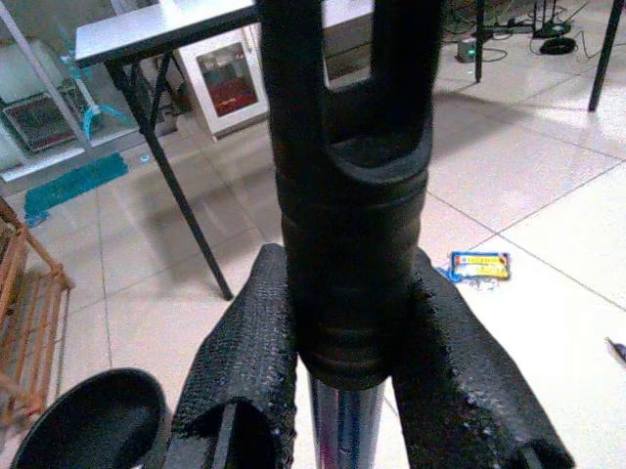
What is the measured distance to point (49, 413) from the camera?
69.2cm

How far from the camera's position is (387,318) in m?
0.07

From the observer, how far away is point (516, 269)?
1014 millimetres

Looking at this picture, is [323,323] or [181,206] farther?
[181,206]

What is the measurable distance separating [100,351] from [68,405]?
40.8cm

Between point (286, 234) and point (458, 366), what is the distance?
0.03m

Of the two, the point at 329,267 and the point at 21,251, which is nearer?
the point at 329,267

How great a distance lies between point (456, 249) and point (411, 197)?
1.12 metres

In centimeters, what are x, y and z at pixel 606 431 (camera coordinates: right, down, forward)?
(52.4, 36.3, 70.3)

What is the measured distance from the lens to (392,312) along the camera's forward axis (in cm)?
7.2

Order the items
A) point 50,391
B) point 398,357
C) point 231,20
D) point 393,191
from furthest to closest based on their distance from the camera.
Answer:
point 50,391
point 231,20
point 398,357
point 393,191

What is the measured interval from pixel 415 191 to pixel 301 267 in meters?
0.02

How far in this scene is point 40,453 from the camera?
67.9 centimetres

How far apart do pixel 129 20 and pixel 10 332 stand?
94.8 cm

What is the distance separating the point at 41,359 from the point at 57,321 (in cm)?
12.9

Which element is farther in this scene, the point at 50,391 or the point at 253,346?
the point at 50,391

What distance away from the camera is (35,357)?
1.06 meters

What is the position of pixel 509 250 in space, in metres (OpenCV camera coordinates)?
(0.532, 0.062, 1.066)

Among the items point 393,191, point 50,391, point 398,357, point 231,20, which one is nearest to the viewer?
point 393,191

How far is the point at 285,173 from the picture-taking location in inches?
2.35

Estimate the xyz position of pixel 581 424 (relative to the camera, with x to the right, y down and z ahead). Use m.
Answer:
(0.491, 0.360, 0.718)

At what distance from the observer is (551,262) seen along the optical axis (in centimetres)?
100.9

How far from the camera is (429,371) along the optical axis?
0.07m
